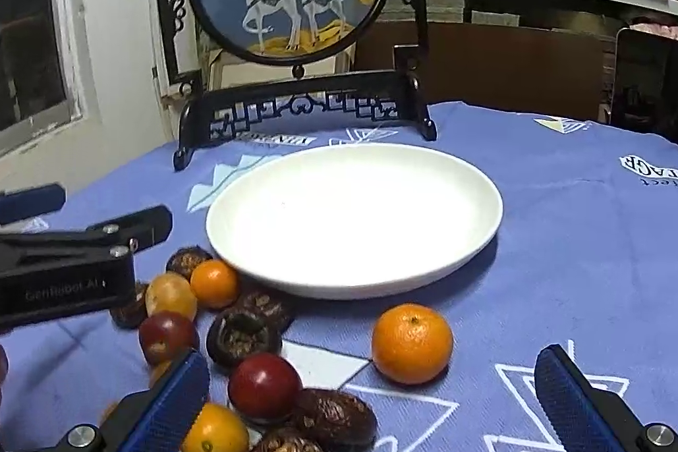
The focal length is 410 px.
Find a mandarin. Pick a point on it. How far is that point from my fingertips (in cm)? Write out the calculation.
Where the fingertips would meet: pixel (377, 347), depth ≈ 12.9 cm
Mandarin: pixel (412, 342), depth ≈ 20.4 cm
Forward = object depth - fingertip depth = 20.4 - 12.9 = 7.5 cm
Right of the fingertips ≈ 1.9 cm
Down from the fingertips ≈ 1.9 cm
Total distance = √(forward² + right² + down²) = √(7.5² + 1.9² + 1.9²) = 8.0 cm
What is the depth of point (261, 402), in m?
0.182
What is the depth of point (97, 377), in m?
0.215
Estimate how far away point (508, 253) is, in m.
0.322
